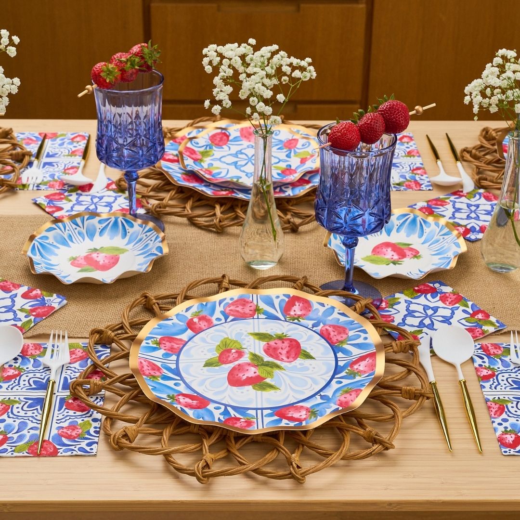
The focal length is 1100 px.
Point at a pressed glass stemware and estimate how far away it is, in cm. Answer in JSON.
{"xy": [355, 200], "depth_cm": 120.6}
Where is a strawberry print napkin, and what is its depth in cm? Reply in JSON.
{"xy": [435, 311], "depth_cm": 124.2}
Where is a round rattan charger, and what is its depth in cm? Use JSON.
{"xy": [234, 443], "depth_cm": 105.2}
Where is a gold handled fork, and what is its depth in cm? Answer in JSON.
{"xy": [54, 364], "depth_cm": 114.5}
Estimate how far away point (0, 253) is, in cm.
135.3
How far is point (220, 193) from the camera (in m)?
1.465
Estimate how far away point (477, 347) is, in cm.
118.9
